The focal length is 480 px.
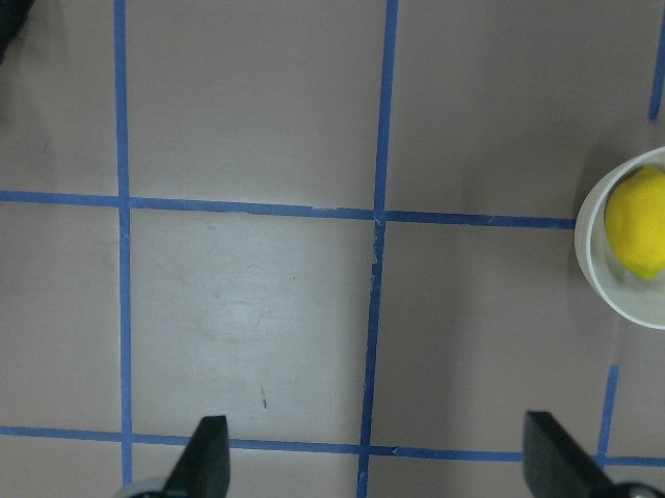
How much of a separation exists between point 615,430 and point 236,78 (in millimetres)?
507

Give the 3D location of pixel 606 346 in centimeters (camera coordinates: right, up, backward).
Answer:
(26.7, -9.4, -47.4)

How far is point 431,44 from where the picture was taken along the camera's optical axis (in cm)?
43.1

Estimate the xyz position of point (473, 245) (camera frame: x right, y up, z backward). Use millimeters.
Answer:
(131, 5, -458)

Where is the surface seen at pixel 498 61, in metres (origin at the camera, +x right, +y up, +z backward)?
(0.146, 0.170, -0.432)

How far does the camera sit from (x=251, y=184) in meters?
0.451

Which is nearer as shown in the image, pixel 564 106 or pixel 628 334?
pixel 564 106

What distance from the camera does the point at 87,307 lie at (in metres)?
0.470

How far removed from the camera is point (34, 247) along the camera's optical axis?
18.15 inches

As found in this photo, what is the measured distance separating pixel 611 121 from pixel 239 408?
44.8 centimetres

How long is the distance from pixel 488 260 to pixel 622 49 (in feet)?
0.731

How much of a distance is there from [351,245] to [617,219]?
234 mm

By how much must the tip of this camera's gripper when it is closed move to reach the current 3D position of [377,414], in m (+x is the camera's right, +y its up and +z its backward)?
(0.030, -0.108, -0.326)

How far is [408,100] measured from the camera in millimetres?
438

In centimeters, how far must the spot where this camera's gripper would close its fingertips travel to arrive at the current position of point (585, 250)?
30.4

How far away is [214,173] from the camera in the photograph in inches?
17.70

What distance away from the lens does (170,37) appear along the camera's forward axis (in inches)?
16.96

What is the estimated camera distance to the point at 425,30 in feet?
1.407

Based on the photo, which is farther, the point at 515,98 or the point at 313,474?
the point at 313,474

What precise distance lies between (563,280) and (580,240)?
72mm

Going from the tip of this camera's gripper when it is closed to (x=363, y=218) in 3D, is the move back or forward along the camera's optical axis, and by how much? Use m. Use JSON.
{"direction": "forward", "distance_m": 0.295}

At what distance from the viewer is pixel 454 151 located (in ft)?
1.460

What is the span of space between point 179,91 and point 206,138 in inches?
1.87

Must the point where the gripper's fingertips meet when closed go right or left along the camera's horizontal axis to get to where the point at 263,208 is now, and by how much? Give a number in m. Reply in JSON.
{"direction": "left", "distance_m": 0.080}

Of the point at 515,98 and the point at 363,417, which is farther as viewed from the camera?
the point at 363,417
